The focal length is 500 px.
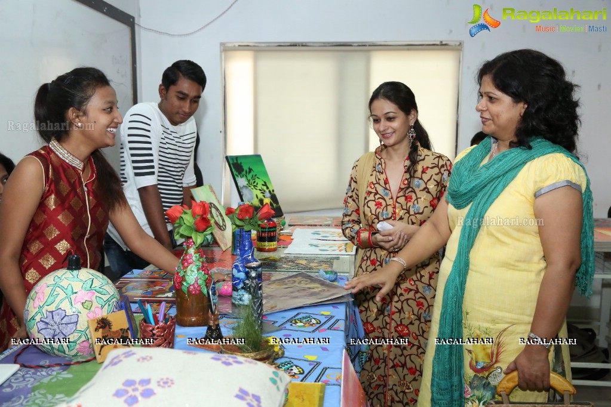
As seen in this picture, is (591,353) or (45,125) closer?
(45,125)

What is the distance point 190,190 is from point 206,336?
1602mm

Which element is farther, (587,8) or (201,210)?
(587,8)

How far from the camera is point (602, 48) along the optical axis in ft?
12.6

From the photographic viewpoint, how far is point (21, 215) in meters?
1.51

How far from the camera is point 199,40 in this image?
4.03m

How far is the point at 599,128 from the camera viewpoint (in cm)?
390

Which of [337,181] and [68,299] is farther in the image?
[337,181]

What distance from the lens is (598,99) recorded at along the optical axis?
12.7ft

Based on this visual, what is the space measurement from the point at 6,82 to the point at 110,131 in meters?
1.08

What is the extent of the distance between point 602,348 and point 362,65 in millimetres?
2673

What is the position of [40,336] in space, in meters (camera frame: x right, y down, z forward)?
(-0.61, 0.31, 1.15)

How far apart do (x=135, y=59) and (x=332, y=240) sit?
238 centimetres

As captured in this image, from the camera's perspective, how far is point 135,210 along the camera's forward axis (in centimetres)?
258

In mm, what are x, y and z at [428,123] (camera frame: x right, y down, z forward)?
(1008, -658, 4094)

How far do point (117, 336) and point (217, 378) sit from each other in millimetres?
488

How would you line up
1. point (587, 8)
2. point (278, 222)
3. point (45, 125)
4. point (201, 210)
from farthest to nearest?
point (587, 8)
point (278, 222)
point (45, 125)
point (201, 210)

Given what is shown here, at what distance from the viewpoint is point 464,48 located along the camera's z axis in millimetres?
3910

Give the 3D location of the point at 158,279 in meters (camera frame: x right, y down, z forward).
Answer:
(-0.56, 0.29, 1.89)

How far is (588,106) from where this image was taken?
12.7 feet

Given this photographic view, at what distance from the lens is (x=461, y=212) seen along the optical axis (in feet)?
5.27

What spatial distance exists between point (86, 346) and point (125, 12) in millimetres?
3289

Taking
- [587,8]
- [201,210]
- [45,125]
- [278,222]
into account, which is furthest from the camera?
[587,8]
